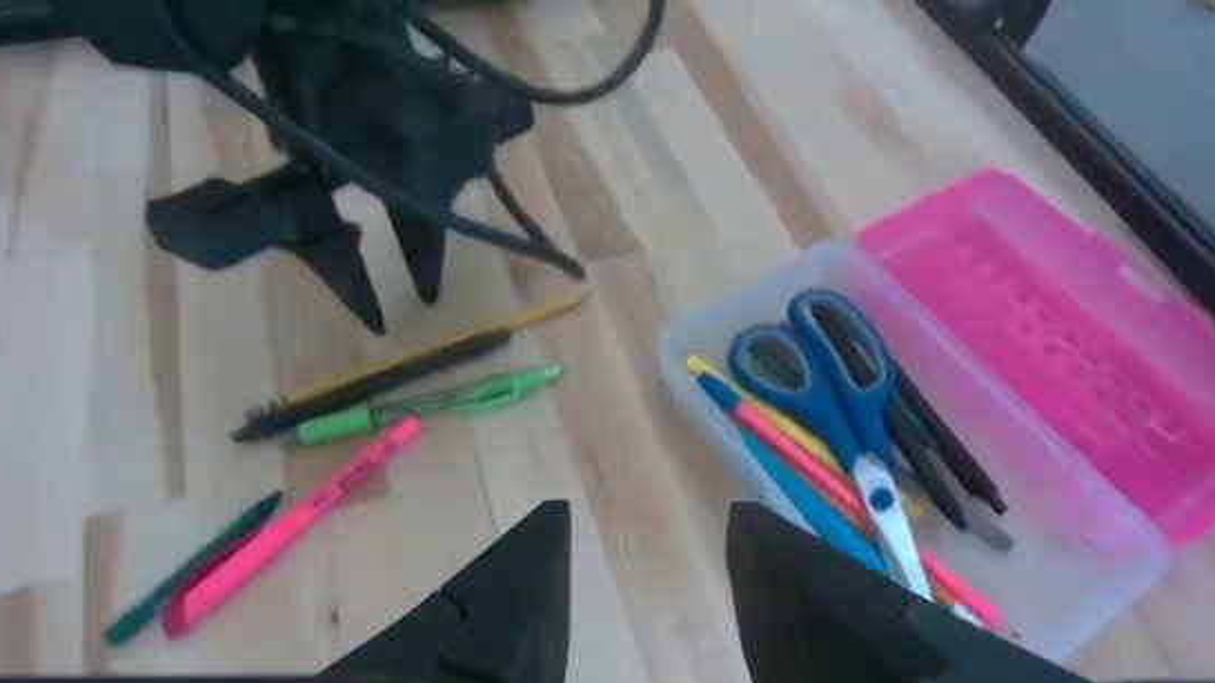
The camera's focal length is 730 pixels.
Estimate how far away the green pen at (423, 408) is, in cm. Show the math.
True span ≈ 13.2 cm
Edges: (298, 437), (560, 377)
Span in the image = √((560 - 298)² + (437 - 377)²) = 269 px
Distance from the camera = focal length × true span / span in the image = 730 × 13.2 / 269 = 35.8 cm
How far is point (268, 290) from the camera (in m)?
0.40
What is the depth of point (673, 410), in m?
0.37
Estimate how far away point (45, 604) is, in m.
0.30
